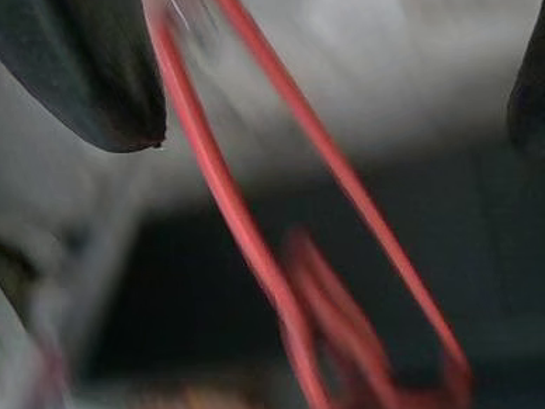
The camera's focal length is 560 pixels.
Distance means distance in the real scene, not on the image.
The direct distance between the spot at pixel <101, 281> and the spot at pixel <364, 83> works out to 55.2 cm.
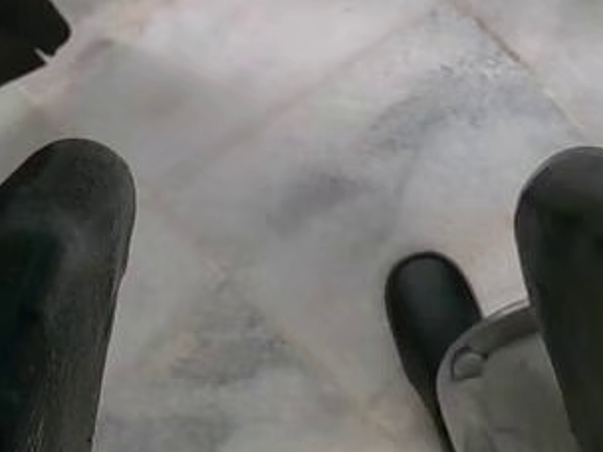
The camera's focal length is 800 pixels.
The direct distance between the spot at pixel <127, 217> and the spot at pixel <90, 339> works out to 2.4 cm.
